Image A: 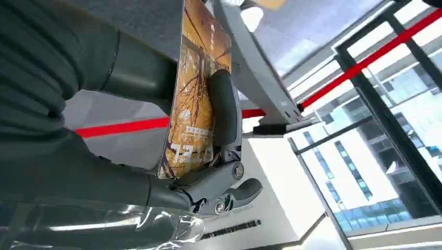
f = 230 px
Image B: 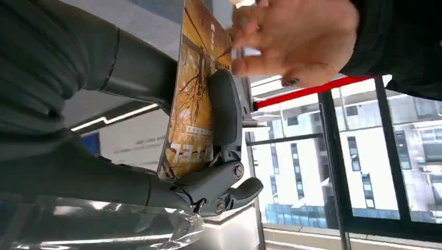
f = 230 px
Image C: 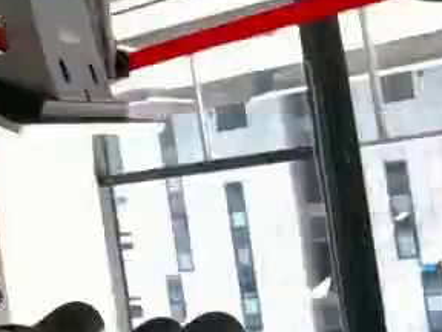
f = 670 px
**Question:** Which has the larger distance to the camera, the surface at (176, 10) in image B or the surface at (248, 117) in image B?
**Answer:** the surface at (176, 10) in image B

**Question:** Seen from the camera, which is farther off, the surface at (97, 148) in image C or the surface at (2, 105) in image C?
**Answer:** the surface at (97, 148) in image C

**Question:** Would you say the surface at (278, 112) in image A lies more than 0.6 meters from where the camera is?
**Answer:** yes

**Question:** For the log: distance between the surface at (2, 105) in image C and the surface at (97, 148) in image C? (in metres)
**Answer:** 3.03 meters

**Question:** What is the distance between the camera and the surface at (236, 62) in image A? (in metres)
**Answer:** 1.39 meters

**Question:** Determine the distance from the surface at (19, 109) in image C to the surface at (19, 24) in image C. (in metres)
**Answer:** 0.19 meters

